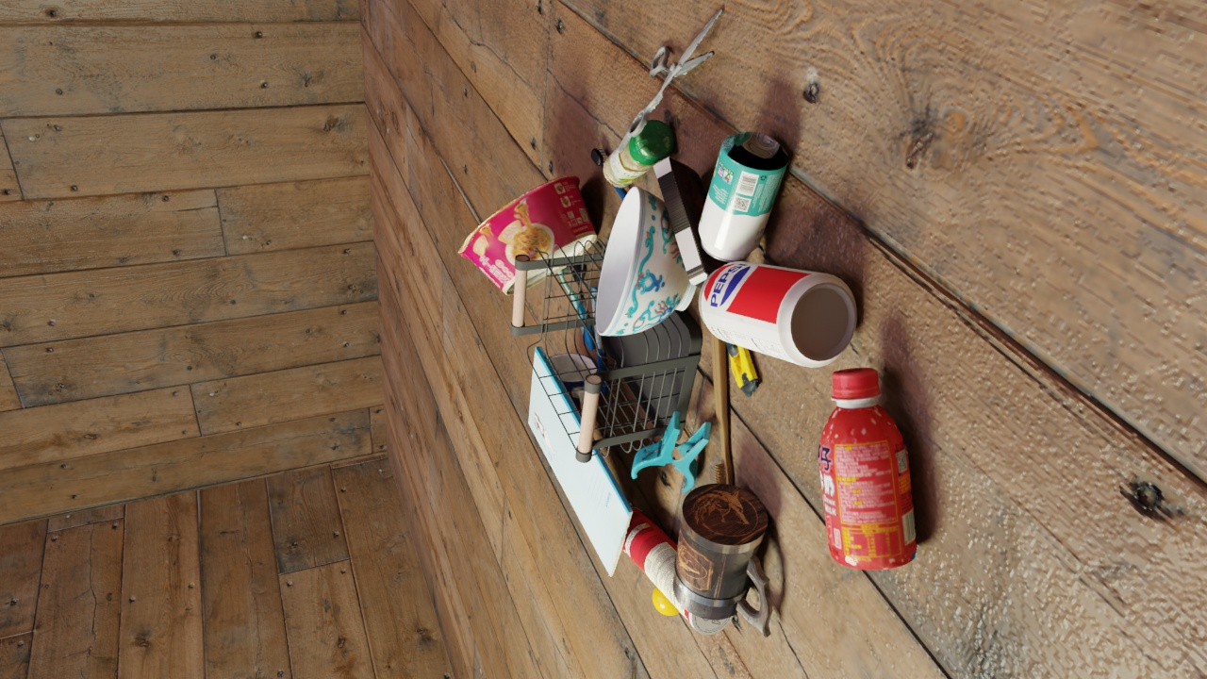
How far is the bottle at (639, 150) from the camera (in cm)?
91.0
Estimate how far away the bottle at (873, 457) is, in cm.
61.8
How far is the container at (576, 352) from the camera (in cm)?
96.9
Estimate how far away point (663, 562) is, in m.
0.96
